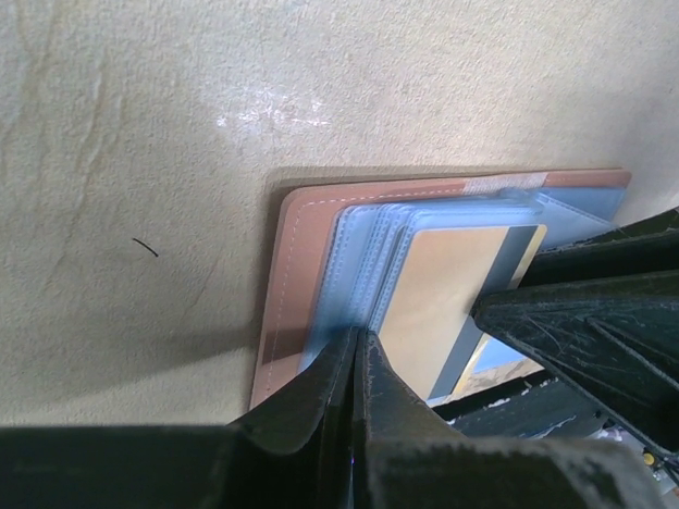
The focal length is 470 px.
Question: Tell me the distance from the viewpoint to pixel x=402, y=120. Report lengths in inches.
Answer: ~5 inches

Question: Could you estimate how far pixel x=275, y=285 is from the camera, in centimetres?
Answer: ~13 centimetres

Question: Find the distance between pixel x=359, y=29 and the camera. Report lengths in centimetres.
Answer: ~10 centimetres

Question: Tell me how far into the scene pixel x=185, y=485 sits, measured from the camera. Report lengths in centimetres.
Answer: ~3 centimetres

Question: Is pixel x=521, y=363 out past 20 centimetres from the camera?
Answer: yes

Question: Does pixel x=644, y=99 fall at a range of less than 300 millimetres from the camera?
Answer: yes

